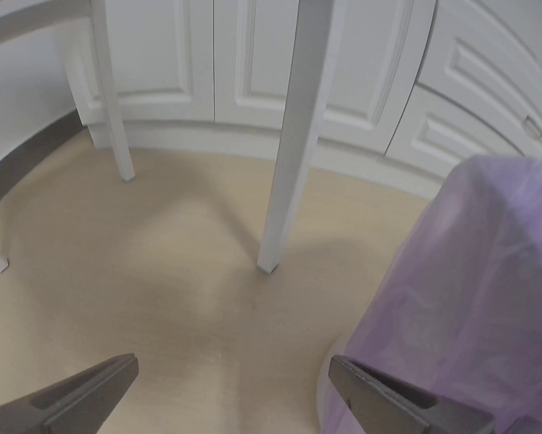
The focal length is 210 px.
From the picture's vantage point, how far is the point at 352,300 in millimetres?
288

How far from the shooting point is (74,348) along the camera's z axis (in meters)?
0.156

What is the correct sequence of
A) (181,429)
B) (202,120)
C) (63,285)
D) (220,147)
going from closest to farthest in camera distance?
(181,429) < (63,285) < (202,120) < (220,147)

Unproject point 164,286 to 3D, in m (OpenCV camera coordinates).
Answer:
(-0.140, 0.090, 0.248)

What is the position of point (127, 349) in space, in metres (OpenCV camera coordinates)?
(-0.163, 0.150, 0.177)

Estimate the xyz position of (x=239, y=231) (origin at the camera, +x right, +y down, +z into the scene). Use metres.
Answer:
(-0.052, 0.024, 0.344)

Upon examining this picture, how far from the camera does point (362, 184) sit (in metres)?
0.533

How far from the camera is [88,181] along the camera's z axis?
39.4 cm

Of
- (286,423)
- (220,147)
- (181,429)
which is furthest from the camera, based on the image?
(220,147)

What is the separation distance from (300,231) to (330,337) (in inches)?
7.11

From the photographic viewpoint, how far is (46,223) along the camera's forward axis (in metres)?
0.283

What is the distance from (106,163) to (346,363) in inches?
24.68

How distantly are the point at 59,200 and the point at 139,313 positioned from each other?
0.369 metres

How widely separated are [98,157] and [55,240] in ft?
1.041

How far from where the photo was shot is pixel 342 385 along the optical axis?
0.075 metres

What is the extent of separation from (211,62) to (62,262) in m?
0.467

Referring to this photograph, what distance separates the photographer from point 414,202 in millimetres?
530

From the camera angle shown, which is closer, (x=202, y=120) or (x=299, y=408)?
(x=299, y=408)

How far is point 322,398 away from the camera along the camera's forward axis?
0.183 metres

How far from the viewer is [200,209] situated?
0.369 m

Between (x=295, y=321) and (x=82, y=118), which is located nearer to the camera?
(x=295, y=321)

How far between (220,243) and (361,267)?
23.2cm

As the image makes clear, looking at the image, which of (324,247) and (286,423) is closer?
(286,423)
